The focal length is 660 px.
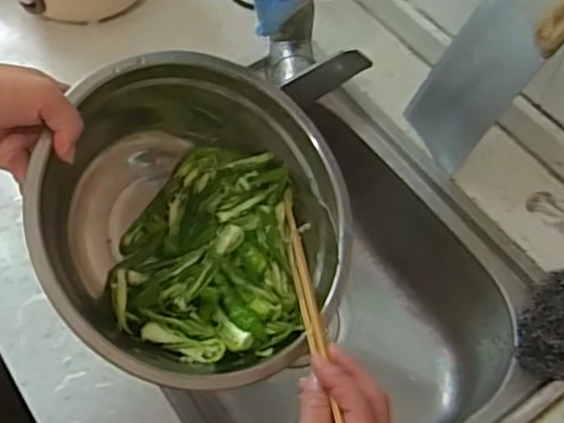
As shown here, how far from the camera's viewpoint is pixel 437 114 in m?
0.732

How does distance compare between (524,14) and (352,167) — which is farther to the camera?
(352,167)

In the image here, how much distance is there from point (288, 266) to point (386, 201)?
27.2 cm

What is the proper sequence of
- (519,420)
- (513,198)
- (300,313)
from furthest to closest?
(513,198) → (519,420) → (300,313)

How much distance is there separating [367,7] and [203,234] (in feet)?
1.308

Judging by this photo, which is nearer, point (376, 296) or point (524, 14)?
point (524, 14)

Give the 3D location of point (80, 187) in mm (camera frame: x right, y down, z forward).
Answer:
(-157, -18, 514)

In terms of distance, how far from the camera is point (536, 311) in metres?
0.579

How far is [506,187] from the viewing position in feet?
2.224

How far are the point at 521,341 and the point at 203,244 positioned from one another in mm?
293

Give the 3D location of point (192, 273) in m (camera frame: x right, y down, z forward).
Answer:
(-0.070, 0.048, 0.515)

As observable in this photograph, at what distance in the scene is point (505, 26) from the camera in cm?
62.5

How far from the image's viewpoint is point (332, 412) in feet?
1.399

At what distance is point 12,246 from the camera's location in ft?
2.070

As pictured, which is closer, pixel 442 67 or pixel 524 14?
pixel 524 14

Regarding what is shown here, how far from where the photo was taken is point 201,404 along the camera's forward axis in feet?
1.850

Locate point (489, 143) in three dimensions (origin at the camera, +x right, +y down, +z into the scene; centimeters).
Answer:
(21.6, -7.1, 69.5)

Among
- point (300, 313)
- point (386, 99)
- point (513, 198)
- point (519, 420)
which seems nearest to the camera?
point (300, 313)

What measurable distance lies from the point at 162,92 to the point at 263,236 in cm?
15.1

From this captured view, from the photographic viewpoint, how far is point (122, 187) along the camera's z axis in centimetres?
53.4

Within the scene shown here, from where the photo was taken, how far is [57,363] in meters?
0.572

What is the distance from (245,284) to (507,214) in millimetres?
297

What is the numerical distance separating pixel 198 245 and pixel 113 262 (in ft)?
0.224
